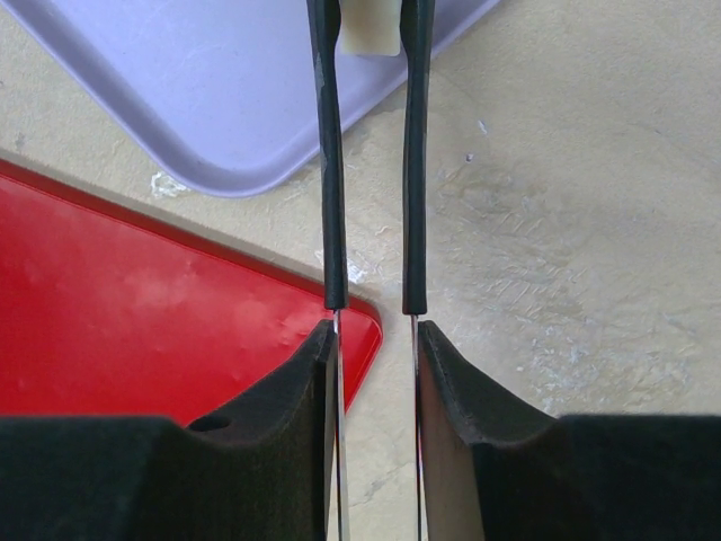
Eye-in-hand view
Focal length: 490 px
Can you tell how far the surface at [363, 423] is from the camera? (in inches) 10.0
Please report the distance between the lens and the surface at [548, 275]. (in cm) 22.3
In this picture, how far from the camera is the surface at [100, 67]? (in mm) 186
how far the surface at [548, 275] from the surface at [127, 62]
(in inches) 7.7
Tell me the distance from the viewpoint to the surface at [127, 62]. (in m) 0.187
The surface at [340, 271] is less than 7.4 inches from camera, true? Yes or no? Yes.
